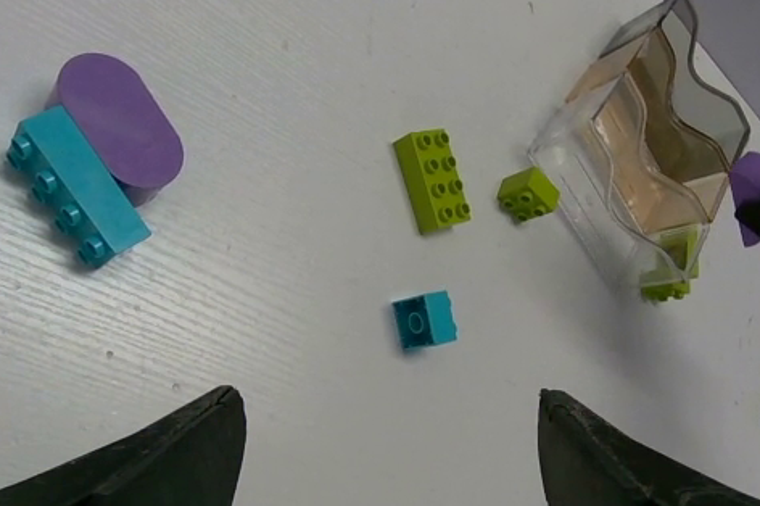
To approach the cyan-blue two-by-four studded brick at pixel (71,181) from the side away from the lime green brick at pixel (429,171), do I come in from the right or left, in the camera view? Left.
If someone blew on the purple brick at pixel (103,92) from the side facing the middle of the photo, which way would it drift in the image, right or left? Left.
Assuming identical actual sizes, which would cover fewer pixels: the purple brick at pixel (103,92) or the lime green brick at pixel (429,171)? The lime green brick.
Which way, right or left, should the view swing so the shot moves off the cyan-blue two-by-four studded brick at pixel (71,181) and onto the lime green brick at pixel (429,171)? Right.
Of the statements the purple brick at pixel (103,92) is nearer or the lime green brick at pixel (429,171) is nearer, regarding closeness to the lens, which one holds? The purple brick is nearer.
